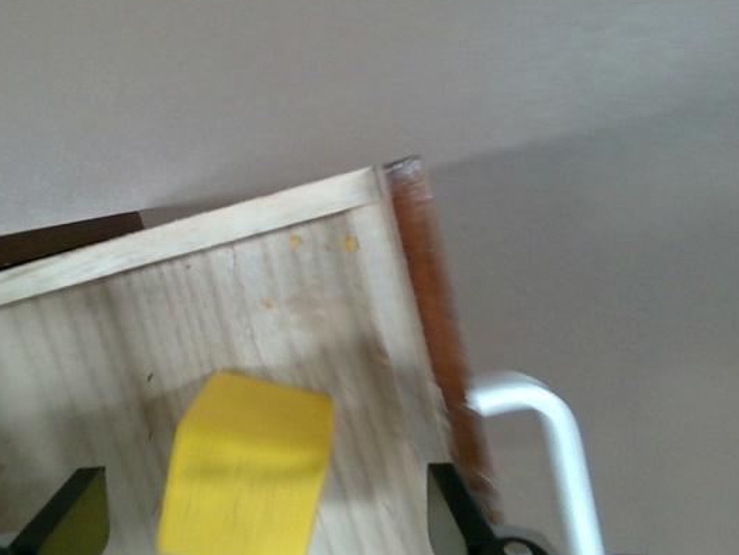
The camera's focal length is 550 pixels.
Q1. How far the fingers are from the block located at (248, 478)?
A1. 0.7 in.

